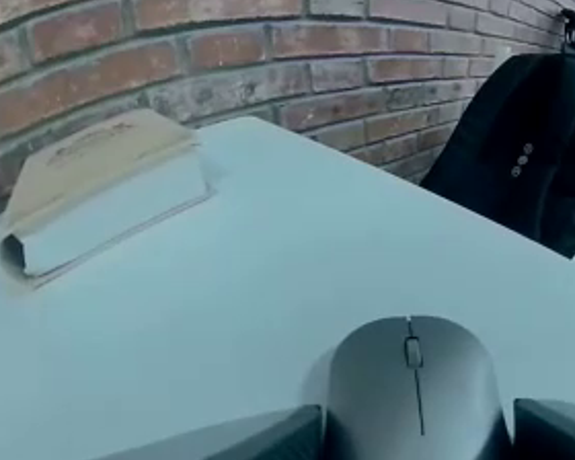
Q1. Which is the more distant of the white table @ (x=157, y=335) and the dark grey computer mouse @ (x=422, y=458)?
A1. The white table

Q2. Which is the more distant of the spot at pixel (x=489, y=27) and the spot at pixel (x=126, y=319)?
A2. The spot at pixel (x=489, y=27)

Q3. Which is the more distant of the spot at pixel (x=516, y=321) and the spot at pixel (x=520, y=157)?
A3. The spot at pixel (x=520, y=157)

